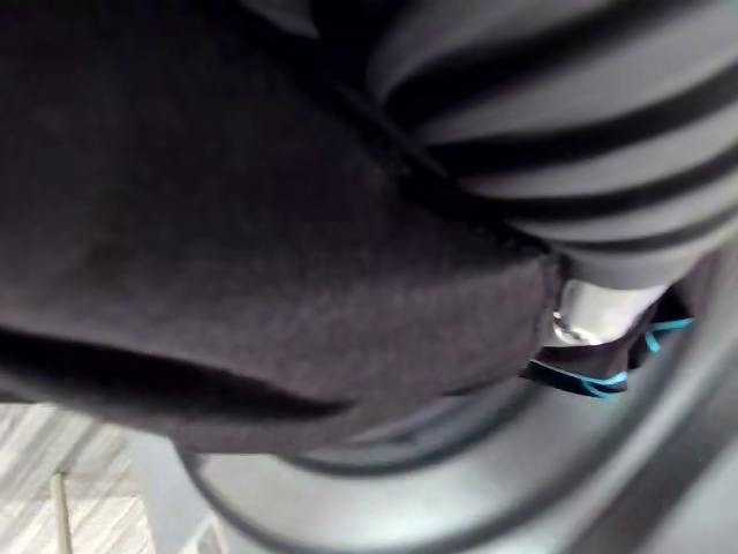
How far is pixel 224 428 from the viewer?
0.253ft

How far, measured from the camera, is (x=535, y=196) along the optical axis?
6.2cm

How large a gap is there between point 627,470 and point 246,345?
6.67 inches

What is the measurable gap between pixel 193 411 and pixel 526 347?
80 millimetres

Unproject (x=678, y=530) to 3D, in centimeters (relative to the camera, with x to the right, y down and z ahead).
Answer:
(11.9, 9.7, 13.6)

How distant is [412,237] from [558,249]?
0.033m

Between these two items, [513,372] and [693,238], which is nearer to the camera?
[693,238]

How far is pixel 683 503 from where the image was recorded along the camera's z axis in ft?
0.454

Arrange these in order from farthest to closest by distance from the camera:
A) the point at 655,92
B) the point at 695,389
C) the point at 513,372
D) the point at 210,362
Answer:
the point at 695,389 > the point at 513,372 > the point at 210,362 > the point at 655,92

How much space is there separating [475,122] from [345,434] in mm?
78

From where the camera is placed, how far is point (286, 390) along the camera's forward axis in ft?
0.255

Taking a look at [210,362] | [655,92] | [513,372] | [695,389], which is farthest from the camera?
[695,389]

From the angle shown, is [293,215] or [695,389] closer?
[293,215]

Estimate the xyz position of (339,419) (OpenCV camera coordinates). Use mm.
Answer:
(-10, 32, 85)

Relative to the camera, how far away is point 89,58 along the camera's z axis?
4.3 cm

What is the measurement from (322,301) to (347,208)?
0.018m

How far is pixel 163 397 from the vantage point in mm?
69

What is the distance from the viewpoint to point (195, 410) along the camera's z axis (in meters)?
0.072

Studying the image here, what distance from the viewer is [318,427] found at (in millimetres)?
85

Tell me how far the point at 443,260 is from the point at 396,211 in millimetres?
13

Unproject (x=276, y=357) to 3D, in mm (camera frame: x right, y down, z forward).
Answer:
(-21, 14, 71)

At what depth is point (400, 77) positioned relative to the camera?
56 mm
